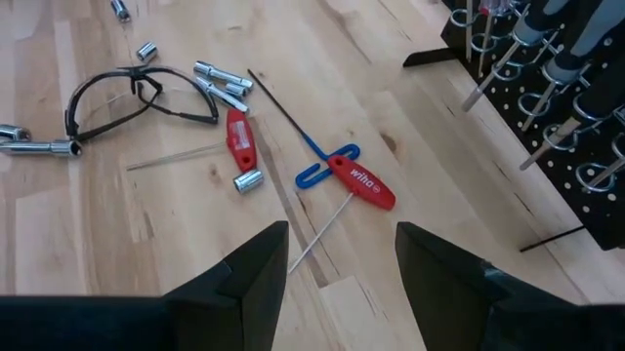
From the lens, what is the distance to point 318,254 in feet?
0.92

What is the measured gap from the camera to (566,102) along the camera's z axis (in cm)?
27.0

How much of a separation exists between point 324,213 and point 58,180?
0.830 feet

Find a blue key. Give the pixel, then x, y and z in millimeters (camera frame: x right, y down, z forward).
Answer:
(317, 166), at (4, -11, 322)

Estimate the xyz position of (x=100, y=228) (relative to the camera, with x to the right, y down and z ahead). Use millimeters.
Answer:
(-188, 46, 275)

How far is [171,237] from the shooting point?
27.6 centimetres

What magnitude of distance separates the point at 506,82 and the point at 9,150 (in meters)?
0.50

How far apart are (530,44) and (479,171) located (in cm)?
12.9

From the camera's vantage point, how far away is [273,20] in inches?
17.15

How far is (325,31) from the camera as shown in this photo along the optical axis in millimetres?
435

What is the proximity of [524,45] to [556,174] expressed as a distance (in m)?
0.13

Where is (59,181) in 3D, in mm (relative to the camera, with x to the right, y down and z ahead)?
(-239, 5, 293)

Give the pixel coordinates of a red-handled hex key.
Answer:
[363, 183]

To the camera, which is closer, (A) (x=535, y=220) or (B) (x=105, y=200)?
(B) (x=105, y=200)

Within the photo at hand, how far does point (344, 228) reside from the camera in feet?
0.96

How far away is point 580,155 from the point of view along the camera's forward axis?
27.3cm

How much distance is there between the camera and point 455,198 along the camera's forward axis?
320 mm

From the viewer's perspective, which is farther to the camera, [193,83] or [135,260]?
[193,83]
